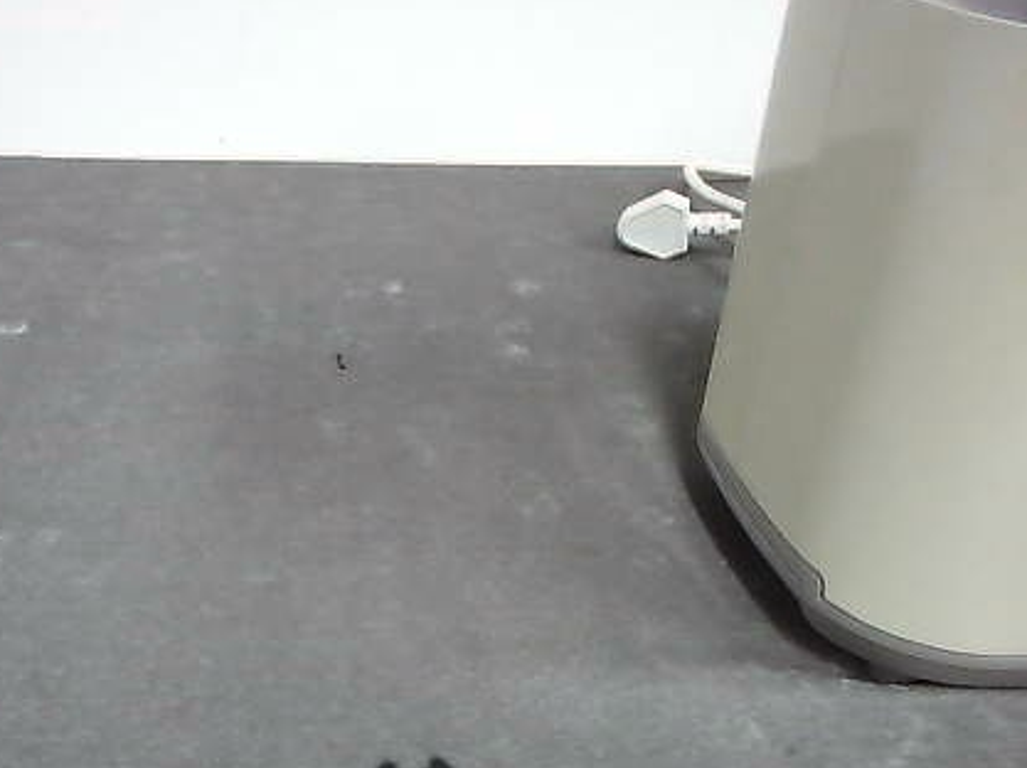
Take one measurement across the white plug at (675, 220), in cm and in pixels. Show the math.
True span ≈ 3.2 cm
Opposite edges: (664, 193), (687, 250)
Apparent span = sqrt((687 - 664)^2 + (250 - 193)^2) = 61 px
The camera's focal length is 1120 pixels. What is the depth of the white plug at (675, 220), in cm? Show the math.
Distance from the camera = focal length * true span / apparent span = 1120 * 3.2 / 61 = 58.8 cm
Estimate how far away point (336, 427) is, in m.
0.432
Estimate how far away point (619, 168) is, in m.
0.725
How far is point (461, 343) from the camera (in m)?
0.499
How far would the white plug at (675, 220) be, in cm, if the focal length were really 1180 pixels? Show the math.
Distance from the camera = focal length * true span / apparent span = 1180 * 3.2 / 61 = 61.9 cm
